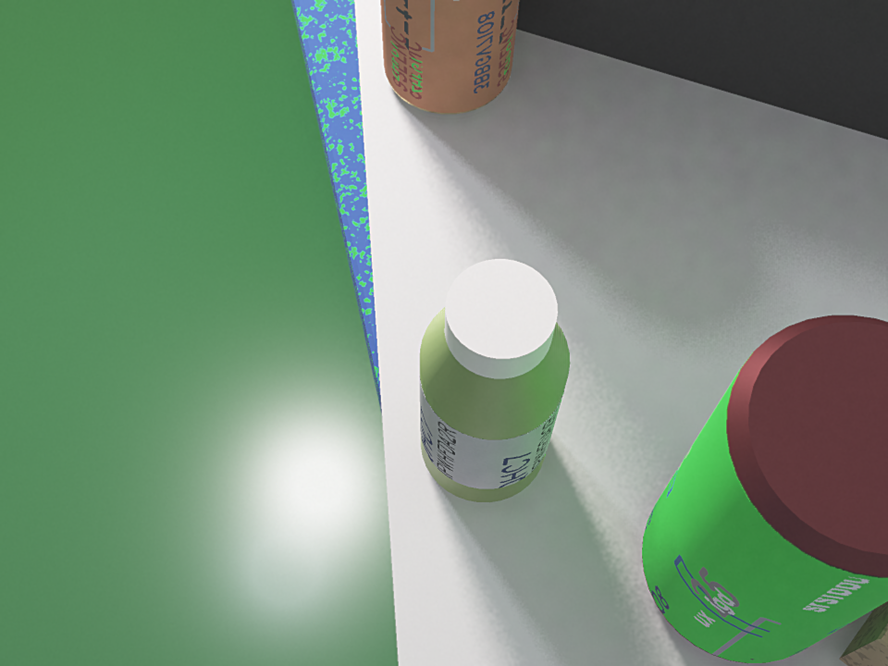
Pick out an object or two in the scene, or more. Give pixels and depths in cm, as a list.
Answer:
- bottle (491, 381): 29.9 cm

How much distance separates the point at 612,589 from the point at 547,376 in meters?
0.095

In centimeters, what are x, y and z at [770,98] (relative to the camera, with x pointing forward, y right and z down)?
(44.6, 13.4, -9.6)

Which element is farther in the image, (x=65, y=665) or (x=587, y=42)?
(x=65, y=665)

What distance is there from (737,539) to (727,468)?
0.021 m

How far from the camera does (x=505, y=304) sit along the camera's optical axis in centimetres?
29.2

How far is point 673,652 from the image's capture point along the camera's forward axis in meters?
0.352

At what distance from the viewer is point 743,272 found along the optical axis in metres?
0.414

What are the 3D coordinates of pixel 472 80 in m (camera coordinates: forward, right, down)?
(0.423, 0.011, -0.098)

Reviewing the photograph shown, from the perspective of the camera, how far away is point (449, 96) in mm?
430

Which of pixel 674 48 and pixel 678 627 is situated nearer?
pixel 678 627

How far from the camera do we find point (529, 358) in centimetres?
28.9

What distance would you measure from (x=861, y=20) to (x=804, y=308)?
106 millimetres

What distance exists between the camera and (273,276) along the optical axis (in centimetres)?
133.7

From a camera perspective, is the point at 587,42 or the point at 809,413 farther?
the point at 587,42

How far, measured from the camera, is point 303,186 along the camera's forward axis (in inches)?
54.92

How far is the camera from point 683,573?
1.040 feet

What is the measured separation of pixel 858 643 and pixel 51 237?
1.207 meters
